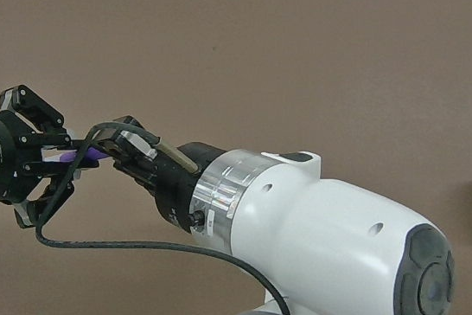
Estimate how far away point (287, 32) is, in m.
0.918
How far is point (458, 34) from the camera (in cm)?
92.1
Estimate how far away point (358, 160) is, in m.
0.888
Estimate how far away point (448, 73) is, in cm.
90.1
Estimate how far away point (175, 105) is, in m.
0.893
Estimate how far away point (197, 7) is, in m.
0.922
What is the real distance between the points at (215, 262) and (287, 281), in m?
0.481
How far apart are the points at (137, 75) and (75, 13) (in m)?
0.143
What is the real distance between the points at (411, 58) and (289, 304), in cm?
61.6
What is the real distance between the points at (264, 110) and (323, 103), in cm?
9.1
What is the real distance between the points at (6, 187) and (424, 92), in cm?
64.4
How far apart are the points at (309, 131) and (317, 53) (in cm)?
12.5
